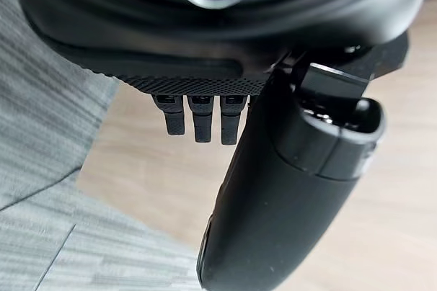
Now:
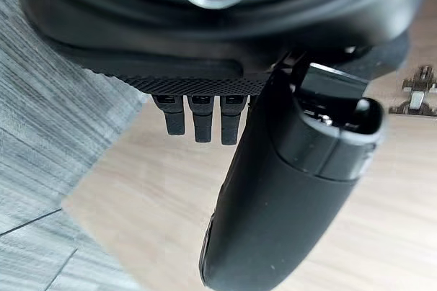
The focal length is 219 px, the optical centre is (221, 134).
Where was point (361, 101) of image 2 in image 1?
on the gripper
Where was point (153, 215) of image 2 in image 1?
[139, 170]
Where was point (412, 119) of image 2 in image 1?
hidden
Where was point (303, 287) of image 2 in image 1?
hidden
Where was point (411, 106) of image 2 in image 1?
hidden
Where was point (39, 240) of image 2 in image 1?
[35, 217]
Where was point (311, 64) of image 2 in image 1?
on the gripper
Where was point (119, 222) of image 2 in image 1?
[108, 184]
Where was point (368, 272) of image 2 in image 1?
hidden
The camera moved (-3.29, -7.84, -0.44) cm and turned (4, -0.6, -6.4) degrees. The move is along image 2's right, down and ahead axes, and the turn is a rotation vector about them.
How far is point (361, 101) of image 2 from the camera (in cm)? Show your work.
Match in image 1: it moves with the camera, so can't triangulate
Estimated depth ≈ 5.9 cm
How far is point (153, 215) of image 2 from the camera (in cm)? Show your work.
Match in image 1: (139, 170)
Lens distortion: small
Corrected for the turn = (139, 170) rotated by (-4, 0.6, 6.4) degrees = (136, 176)
Parallax in y = 176 − 215 = -39 px
Pixels from centre = 176 − 134 = 42 px
Depth = (focal length × move down − pixels from centre × move ahead) ÷ parallax = (219 × (-7.84) − 42 × (-0.44)) ÷ (-39) = (-1716.96 − (-18.48)) ÷ (-39) = -1698.48 ÷ (-39) = 43.6 cm
